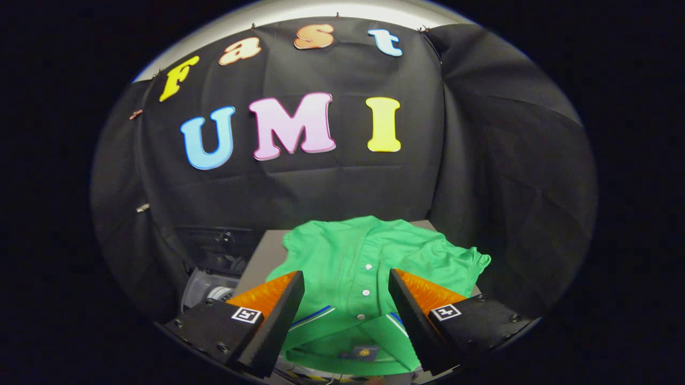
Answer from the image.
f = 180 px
Please compare pixel [343, 291] and pixel [325, 195] and say which is nearer to the camera.
pixel [343, 291]

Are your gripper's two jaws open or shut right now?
Open

What distance is the flat grey tabletop at [262, 256] from the camera at (centimeters)? Round it. Leave out the unit.
30

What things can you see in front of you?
I can see a green garment with pale buttons on a grey surface, a black curtain with colourful letters on it, and my two gripper fingers.

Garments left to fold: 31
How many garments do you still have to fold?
31 garments

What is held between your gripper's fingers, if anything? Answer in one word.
Nothing

